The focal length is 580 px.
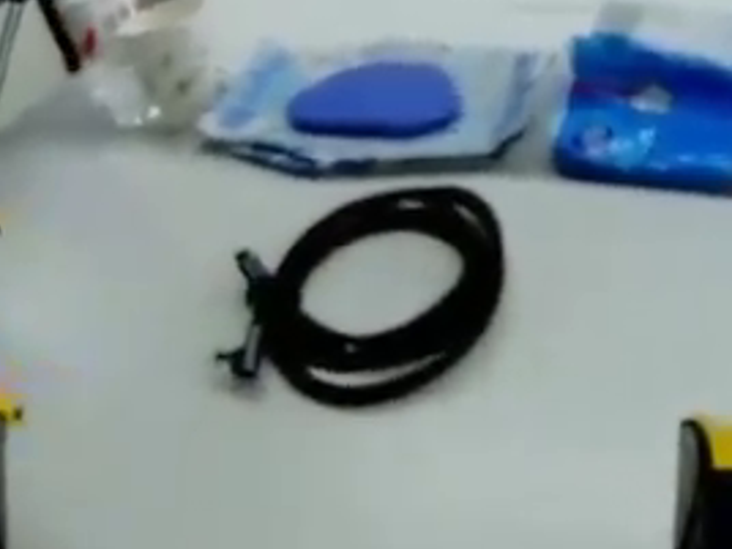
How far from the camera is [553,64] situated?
29.7 cm

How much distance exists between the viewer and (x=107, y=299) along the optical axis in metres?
0.281

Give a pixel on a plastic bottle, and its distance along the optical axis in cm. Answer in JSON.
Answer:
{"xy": [96, 25], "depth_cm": 35.2}

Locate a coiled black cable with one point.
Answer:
(375, 290)

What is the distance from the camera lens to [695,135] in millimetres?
241

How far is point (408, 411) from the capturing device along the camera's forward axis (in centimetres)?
20.3

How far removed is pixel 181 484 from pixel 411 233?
5.82 inches

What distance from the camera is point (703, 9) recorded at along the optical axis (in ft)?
1.148

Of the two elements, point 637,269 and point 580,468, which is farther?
point 637,269

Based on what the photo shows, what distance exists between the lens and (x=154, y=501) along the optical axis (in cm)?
19.5

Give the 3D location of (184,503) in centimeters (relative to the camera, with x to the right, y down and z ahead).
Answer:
(-6.3, 8.6, 19.3)

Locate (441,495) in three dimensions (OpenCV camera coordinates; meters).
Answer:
(0.025, 0.072, 0.178)

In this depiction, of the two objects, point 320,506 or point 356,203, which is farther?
point 356,203

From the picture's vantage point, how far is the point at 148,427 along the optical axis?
0.220 m

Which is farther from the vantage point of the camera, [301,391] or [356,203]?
[356,203]

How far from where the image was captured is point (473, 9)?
1.400 ft

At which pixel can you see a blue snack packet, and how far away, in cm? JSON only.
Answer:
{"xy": [676, 110], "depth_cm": 25.3}

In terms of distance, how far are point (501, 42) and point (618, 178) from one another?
0.569 feet

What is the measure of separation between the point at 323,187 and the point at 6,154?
0.348 m

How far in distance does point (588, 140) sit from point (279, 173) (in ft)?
0.558
